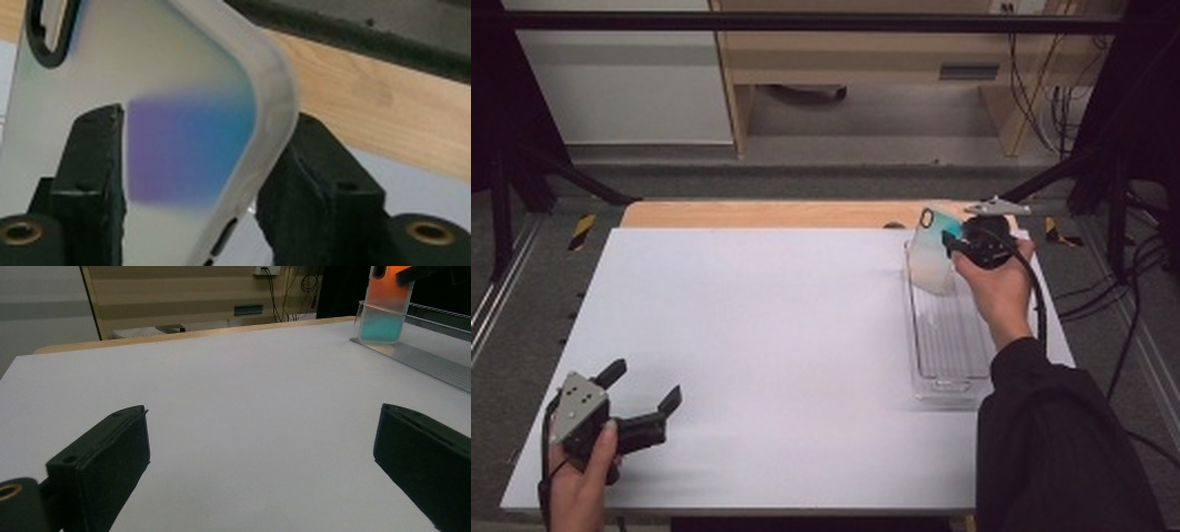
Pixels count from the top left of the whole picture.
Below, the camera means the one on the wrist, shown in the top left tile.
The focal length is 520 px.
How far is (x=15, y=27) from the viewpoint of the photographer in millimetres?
308

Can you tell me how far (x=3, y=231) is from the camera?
6.6 cm

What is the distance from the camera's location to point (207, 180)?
9.5cm

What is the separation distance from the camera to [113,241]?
79 millimetres

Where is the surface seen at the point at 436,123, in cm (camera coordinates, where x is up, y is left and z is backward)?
(0.6, -11.5, -32.7)

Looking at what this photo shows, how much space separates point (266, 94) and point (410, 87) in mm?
277

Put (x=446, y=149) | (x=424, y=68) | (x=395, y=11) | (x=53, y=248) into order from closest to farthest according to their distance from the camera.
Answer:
(x=53, y=248) < (x=446, y=149) < (x=424, y=68) < (x=395, y=11)

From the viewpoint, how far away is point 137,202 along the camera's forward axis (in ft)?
0.389

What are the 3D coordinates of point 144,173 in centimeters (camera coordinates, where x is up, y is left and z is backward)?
(-0.9, 2.0, -11.3)

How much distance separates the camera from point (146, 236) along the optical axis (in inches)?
4.59

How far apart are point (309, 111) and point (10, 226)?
0.257 m

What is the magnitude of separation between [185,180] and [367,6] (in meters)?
1.433

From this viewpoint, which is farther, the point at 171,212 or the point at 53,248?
the point at 171,212

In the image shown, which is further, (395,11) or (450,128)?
(395,11)

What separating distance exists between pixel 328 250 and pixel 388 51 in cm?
133.6

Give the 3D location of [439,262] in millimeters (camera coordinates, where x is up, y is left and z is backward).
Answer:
(-15, -24, -68)

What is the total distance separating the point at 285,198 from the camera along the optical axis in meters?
0.091

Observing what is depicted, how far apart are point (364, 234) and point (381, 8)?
1.462m

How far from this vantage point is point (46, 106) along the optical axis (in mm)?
148

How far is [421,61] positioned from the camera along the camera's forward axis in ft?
4.427

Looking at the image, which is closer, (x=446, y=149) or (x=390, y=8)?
(x=446, y=149)

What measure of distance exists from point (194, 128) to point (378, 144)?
0.231 meters

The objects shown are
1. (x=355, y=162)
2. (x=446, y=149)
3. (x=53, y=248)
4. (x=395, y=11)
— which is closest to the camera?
(x=53, y=248)
